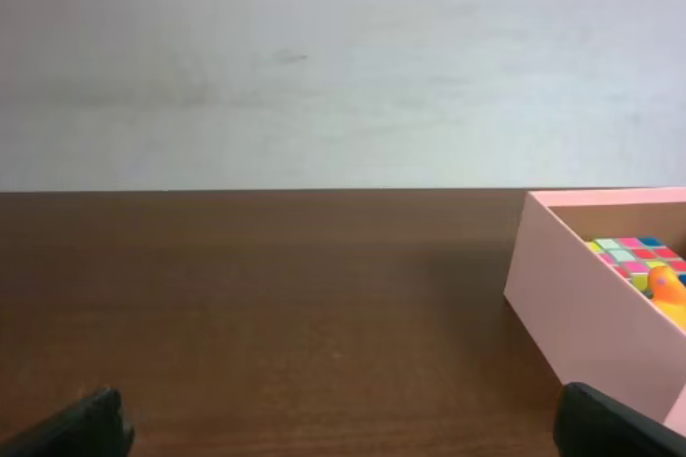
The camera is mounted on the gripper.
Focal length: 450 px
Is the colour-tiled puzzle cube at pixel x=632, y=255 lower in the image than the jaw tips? No.
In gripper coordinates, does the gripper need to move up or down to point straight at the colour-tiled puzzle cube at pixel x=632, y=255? Down.
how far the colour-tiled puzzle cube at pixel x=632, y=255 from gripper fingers About 35.9 centimetres.
